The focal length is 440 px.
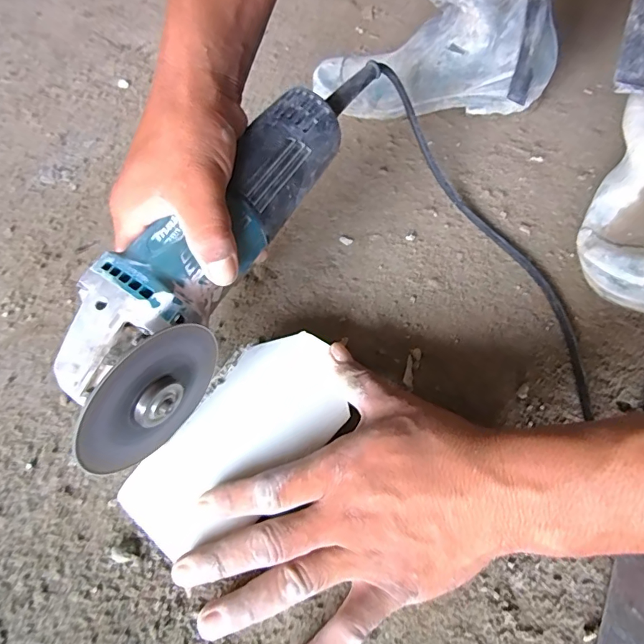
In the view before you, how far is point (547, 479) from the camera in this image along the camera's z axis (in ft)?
0.642

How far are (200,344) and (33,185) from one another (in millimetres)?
351

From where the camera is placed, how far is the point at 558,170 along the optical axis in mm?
447

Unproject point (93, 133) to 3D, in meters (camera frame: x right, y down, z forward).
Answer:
(-0.276, -0.228, 0.533)

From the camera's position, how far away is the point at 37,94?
0.586 metres

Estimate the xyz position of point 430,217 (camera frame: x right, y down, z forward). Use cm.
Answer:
(10.2, -9.9, 41.6)

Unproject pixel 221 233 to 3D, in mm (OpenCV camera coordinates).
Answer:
(-55, -48, 241)

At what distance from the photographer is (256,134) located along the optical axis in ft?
0.939

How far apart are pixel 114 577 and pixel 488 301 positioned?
1.044 feet

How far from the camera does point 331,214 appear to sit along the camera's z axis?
423mm

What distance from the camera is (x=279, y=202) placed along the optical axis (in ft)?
0.952

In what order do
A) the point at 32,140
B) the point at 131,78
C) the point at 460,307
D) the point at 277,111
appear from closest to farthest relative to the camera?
the point at 277,111 < the point at 460,307 < the point at 32,140 < the point at 131,78

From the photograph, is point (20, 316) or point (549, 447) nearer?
point (549, 447)

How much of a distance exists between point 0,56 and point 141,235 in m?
0.631

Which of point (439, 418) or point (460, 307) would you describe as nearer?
point (439, 418)

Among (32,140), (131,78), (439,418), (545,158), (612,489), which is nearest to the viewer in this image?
(612,489)

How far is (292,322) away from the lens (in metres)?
0.352

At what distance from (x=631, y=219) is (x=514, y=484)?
0.848 feet

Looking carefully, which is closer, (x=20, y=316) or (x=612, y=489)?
(x=612, y=489)

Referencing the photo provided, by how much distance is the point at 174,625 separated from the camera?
23.5cm

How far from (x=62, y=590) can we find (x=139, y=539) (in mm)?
46

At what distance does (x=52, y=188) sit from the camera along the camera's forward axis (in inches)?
18.47

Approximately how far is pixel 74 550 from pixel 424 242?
34.4 cm
